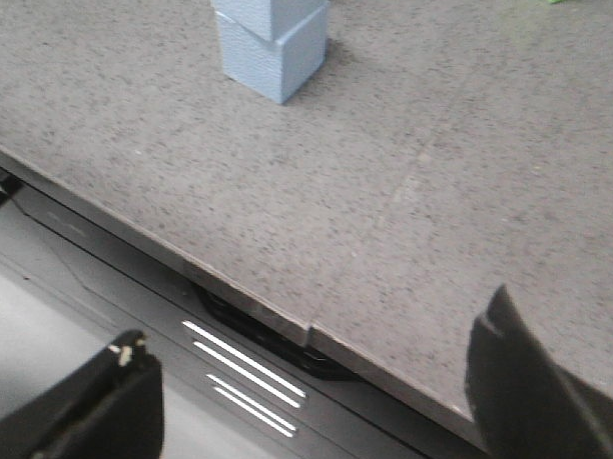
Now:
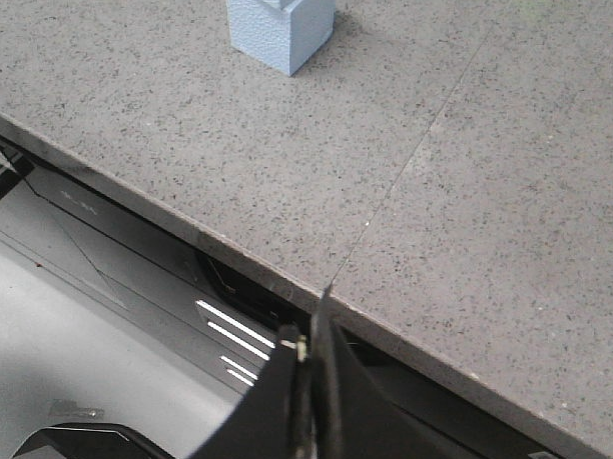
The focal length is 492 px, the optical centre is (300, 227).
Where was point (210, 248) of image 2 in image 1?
[198, 277]
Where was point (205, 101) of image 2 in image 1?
[196, 129]
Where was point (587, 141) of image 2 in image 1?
[572, 172]
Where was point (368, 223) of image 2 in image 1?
[355, 254]
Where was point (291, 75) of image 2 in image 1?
[283, 103]
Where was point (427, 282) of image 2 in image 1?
[412, 314]
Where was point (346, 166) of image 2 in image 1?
[334, 196]
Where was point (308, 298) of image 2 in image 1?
[293, 329]
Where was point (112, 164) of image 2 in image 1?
[100, 193]
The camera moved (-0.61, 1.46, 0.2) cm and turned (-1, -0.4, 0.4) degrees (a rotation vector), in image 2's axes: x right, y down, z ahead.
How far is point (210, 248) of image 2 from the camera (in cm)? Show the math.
Match in image 1: (198, 277)
Lens distortion: small
With the camera's turn undone = (198, 277) rotated by (1, 0.4, -0.4) degrees = (202, 269)
Shift in y = 269 − 248 = 21 px
Pixels from centre = 269 − 227 = 42 px
Depth = (focal length × move down − pixels from centre × move ahead) ÷ shift = (492 × 1.46 − 42 × 0.2) ÷ 21 = (718.32 − 8.4) ÷ 21 = 709.92 ÷ 21 = 33.8 cm
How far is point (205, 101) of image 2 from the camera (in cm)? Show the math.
Match in image 1: (196, 129)
Lens distortion: small
With the camera's turn undone = (196, 129) rotated by (1, 0.4, -0.4) degrees = (199, 121)
Shift in y = 121 − 101 = 20 px
Pixels from centre = 121 − 227 = -106 px
Depth = (focal length × move down − pixels from centre × move ahead) ÷ shift = (492 × 1.46 − (-106) × 0.2) ÷ 20 = (718.32 − (-21.2)) ÷ 20 = 739.52 ÷ 20 = 37.0 cm
